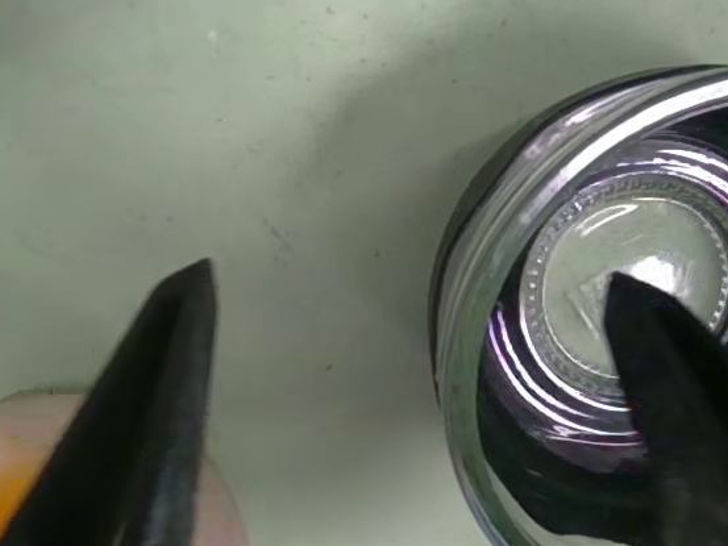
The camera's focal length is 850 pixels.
Prompt: For this image, is the surface at 231,529 less than 200 mm away from the camera? Format: JSON
Response: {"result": true}

Prompt: Tell me how far into the scene the surface at 28,162 sits, measured from the camera. (Unit: mm) Format: JSON
Response: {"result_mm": 148}

Prompt: Tell me the distance from the viewpoint to the surface at 515,544. (Unit: mm) Format: JSON
Response: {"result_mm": 110}

Prompt: What's the camera's distance to the surface at 591,441, in mm? Format: JSON
Response: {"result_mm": 149}

Prompt: What's farther from the viewpoint: the surface at 489,499 or the surface at 40,83? Format: JSON
Response: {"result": "surface at 40,83"}

Prompt: Can you tell how far the surface at 540,304 is from the camera, in mm? Format: JSON
Response: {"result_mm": 152}

Prompt: What's the straight distance from the surface at 489,499 over to the surface at 540,304, in mm? Format: JSON
Response: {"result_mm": 50}

Prompt: Measure the surface at 40,83 to the surface at 515,544, straight line. (Unit: mm) Format: JSON
Response: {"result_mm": 107}

